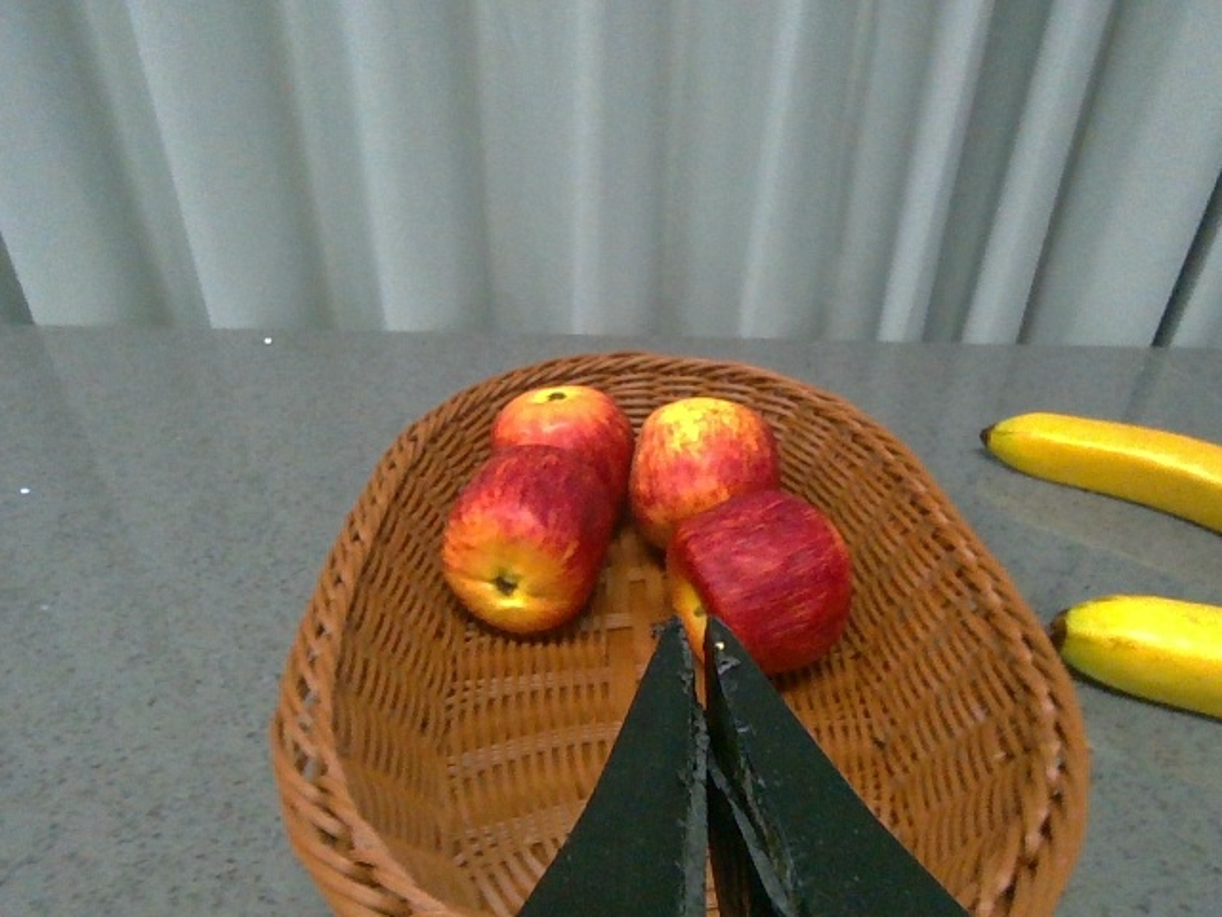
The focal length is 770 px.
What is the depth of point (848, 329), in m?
0.67
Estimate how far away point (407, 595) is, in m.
0.30
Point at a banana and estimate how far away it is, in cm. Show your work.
Location: (1152, 648)
Opposite edges: (1131, 694), (1146, 596)
Apparent size = sqrt((1146 - 1131)**2 + (694 - 596)**2) = 99 px
True size ~ 4.0 cm
Depth = focal length * true size / apparent size = 770 * 4.0 / 99 = 31.1 cm
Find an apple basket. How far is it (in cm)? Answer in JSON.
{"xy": [443, 744], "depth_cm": 26.8}
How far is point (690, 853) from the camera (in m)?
0.07
